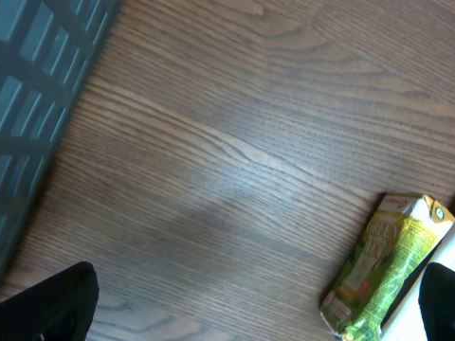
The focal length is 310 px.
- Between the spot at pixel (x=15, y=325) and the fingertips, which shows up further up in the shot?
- The fingertips.
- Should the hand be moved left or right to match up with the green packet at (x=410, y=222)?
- Right.
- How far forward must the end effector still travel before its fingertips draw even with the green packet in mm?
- 130 mm.
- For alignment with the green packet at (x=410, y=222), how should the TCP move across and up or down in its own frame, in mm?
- Right 125 mm and down 71 mm.
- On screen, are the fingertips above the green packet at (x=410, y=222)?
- No.
